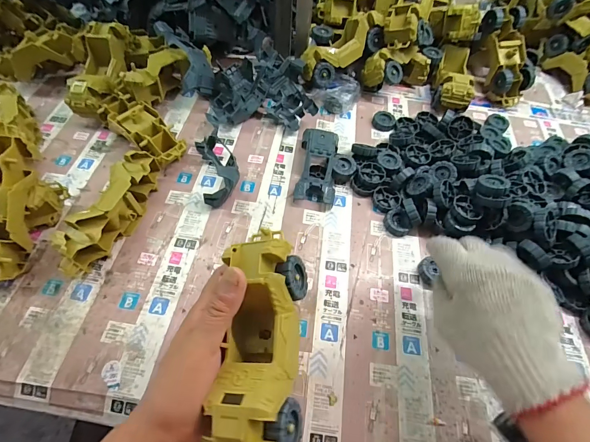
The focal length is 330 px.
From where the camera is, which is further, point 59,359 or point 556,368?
point 59,359

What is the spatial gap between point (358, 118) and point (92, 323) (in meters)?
0.500

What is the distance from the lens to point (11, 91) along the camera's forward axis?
0.528m

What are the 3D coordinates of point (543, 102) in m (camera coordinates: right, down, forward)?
(0.486, -0.232, 0.653)

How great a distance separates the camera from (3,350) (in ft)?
1.187

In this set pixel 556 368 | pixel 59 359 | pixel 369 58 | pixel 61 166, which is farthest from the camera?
pixel 369 58

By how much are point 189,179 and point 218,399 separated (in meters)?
0.338

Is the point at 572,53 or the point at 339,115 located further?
the point at 572,53

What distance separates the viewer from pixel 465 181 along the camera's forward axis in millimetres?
469

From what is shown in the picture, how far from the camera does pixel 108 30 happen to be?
544 millimetres

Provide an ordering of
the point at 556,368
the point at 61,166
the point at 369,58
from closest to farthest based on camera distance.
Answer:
1. the point at 556,368
2. the point at 61,166
3. the point at 369,58

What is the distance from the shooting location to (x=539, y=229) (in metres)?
0.405

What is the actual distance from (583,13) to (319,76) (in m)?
0.525

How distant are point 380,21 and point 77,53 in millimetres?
506

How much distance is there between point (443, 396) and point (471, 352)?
0.112 metres

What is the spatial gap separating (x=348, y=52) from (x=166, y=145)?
0.341 metres

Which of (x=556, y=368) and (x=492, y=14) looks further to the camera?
(x=492, y=14)

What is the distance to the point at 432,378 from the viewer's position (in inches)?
14.49

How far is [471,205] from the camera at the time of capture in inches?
17.60

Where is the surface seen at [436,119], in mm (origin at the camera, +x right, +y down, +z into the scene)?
(244, -177, 578)

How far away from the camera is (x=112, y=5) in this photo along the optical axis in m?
0.557

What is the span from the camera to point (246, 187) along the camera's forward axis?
48.6 cm

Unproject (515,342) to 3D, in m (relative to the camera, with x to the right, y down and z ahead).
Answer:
(0.174, 0.095, 0.263)
